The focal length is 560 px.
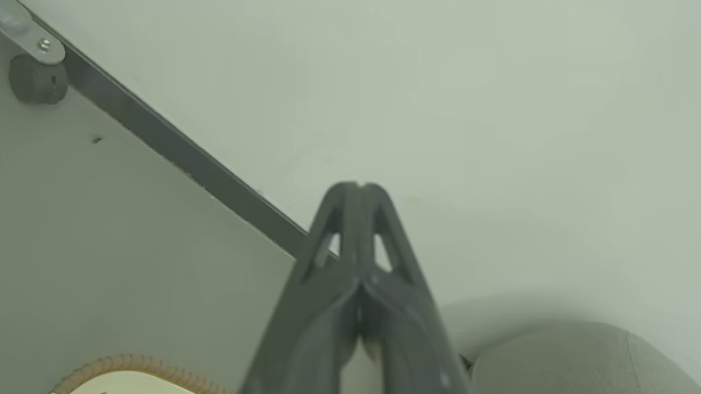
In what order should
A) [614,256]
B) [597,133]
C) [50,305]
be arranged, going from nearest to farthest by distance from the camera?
[50,305] → [597,133] → [614,256]

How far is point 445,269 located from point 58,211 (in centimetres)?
49.9

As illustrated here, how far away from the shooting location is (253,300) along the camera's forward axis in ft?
2.42

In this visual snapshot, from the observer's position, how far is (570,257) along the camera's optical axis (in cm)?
74.4

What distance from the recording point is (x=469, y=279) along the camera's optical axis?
800mm

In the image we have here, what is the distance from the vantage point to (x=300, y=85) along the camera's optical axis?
2.140 feet

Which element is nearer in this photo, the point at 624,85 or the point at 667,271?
the point at 624,85

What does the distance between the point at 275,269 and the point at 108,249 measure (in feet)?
0.78

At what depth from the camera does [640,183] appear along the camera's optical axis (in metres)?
0.66

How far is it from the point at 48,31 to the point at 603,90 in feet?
2.11

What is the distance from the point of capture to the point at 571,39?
0.57 metres

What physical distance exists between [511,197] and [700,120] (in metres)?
0.22

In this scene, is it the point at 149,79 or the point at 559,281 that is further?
the point at 559,281

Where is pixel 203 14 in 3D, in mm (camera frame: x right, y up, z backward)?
(-164, 205, -614)

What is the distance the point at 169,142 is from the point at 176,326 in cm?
24.1

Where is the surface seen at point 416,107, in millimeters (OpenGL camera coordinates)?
(77, 104, -645)

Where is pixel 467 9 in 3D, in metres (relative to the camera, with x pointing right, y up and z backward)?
(0.121, 0.193, -0.565)

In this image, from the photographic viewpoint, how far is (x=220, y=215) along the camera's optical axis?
0.77m

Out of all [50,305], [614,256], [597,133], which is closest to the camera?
[50,305]

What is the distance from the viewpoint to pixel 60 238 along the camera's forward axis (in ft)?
1.95

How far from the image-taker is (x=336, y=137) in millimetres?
687

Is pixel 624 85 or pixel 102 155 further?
pixel 102 155

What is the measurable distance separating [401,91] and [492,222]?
0.22 m
